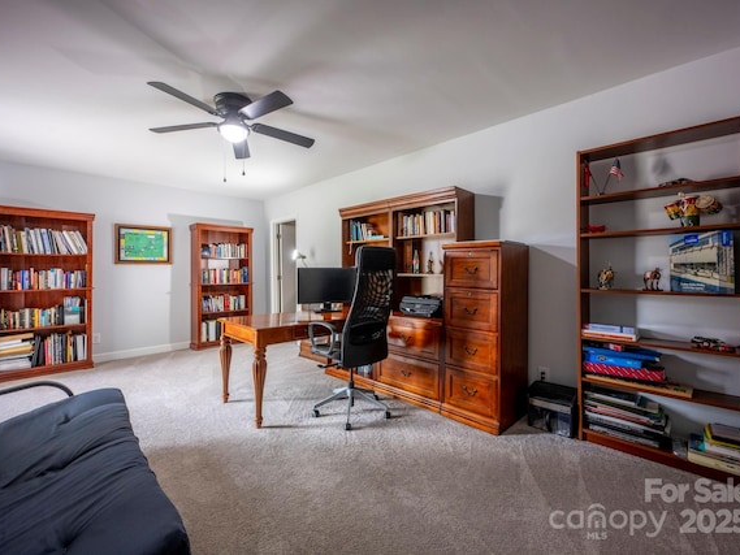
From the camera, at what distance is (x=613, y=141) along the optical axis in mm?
2475

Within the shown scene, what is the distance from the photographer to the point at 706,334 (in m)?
2.15

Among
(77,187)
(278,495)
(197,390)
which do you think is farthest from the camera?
(77,187)

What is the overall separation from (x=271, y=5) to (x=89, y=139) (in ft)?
8.94

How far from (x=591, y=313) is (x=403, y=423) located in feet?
5.48

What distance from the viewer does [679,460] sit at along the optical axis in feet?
6.68

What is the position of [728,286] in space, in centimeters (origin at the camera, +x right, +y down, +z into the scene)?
(201, 5, 191)

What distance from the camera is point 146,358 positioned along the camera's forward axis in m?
4.51

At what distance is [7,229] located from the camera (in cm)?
361

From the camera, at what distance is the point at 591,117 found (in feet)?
8.43

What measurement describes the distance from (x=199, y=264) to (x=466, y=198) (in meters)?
4.02

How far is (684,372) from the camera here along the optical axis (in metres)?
2.24

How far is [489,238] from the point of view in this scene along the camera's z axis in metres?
3.11

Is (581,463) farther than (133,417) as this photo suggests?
No

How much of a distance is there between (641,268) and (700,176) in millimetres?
652

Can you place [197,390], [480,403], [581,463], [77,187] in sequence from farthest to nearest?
[77,187]
[197,390]
[480,403]
[581,463]

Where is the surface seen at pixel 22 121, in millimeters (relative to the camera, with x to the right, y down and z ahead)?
(-2979, -1336, 2784)

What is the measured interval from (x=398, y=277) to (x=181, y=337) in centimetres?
362

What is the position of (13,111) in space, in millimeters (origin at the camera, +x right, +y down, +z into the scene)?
(-2868, -1338, 2611)

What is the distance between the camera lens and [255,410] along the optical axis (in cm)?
259

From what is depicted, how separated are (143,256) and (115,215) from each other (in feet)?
2.12

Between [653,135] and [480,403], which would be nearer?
[653,135]

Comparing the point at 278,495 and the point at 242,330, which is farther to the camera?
the point at 242,330
